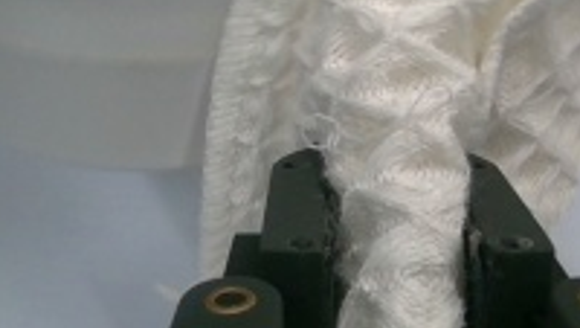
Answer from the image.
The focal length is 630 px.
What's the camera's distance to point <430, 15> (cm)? 9.5
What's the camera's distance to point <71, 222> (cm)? 19.2
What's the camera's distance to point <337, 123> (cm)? 9.4
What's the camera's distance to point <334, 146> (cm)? 9.4
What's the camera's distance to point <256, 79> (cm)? 12.0
